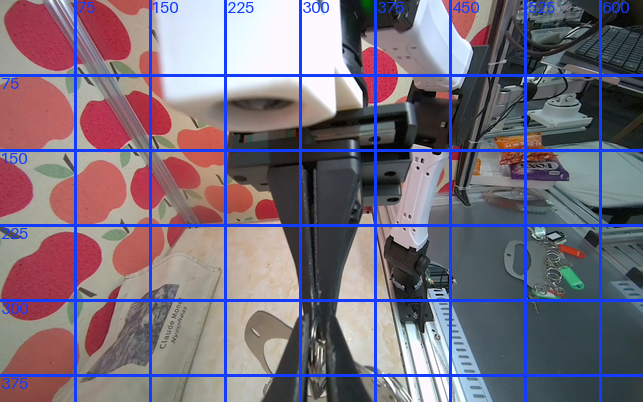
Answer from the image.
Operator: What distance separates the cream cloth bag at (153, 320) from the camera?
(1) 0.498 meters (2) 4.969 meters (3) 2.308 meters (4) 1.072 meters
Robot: (1)
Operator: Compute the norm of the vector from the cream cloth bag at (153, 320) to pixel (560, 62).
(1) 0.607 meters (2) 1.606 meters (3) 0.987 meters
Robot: (3)
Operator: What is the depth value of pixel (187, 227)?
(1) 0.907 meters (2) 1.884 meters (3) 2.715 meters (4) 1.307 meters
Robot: (1)
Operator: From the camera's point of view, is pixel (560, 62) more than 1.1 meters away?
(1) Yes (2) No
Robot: (2)
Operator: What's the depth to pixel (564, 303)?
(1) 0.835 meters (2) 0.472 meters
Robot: (2)
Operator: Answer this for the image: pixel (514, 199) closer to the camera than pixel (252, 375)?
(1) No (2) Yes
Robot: (1)
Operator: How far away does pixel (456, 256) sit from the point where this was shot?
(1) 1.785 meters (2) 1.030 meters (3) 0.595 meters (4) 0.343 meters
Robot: (3)
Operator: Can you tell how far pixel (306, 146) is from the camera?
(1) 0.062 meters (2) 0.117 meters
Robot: (2)
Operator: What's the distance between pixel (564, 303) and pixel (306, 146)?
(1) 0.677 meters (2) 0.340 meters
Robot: (1)
